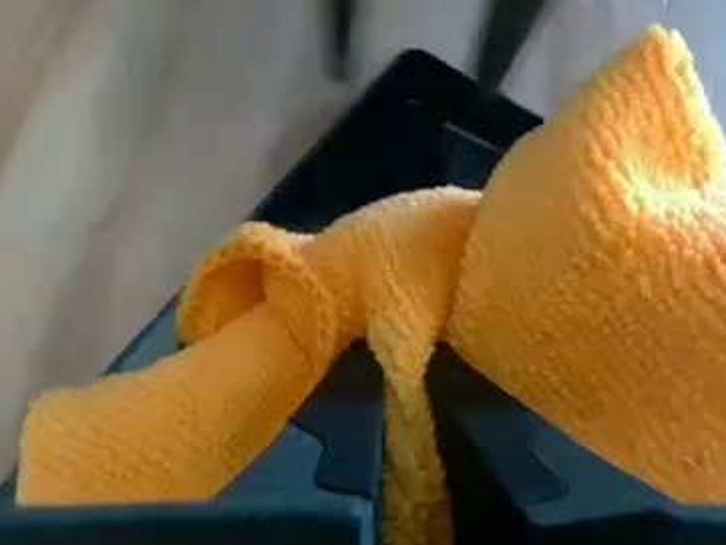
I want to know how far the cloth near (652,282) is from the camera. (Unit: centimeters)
Maybe 9.0 centimeters.
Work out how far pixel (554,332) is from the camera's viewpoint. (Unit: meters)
0.093 meters or so.
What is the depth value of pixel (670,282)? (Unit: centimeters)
Looks like 9.0 centimeters.
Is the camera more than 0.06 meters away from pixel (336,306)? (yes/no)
yes
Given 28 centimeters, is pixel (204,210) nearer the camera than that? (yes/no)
yes
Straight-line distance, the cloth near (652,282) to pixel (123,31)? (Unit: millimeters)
approx 134 millimeters
